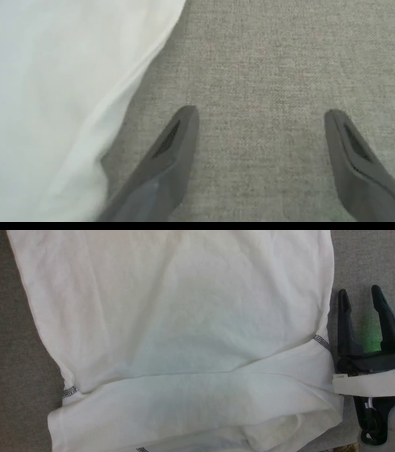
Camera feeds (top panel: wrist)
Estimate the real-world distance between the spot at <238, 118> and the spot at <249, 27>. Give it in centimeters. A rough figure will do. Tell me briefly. About 5 centimetres, straight-line.
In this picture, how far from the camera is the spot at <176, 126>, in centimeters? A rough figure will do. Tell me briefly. About 10 centimetres from the camera.
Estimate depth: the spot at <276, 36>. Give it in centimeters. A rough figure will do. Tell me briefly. Roughly 13 centimetres.
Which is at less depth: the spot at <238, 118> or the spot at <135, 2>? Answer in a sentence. The spot at <238, 118> is nearer.
